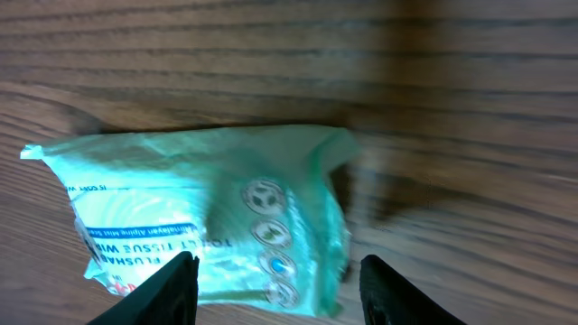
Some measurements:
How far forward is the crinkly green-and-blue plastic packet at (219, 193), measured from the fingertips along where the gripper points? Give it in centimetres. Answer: ~1.1 centimetres
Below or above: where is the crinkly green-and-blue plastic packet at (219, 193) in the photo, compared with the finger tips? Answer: Above
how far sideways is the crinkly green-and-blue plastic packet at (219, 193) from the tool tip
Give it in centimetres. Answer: Left by 2.2 centimetres
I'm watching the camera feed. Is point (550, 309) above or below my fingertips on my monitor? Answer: Below
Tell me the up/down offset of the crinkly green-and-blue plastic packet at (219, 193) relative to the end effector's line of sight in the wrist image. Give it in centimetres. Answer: Up by 2.2 centimetres
